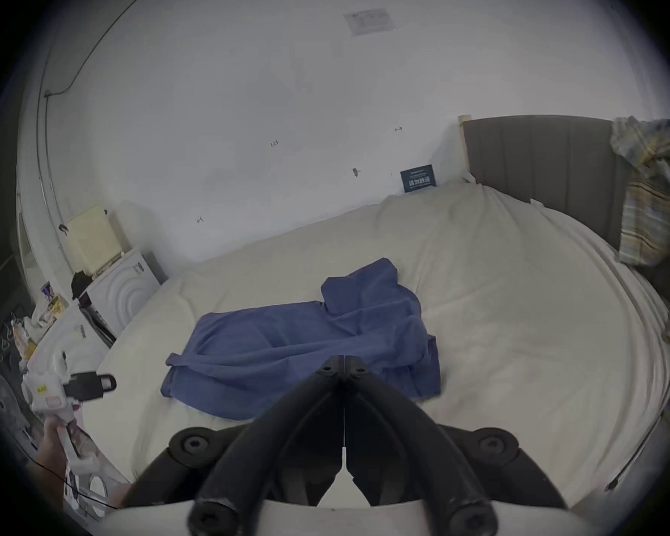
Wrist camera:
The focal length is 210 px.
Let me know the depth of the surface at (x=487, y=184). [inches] 28.9
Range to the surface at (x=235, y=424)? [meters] 0.280
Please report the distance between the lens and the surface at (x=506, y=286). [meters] 0.313
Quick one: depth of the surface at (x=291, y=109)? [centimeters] 84.6
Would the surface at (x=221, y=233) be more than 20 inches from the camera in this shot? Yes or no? Yes
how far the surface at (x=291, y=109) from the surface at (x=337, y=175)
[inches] 16.2
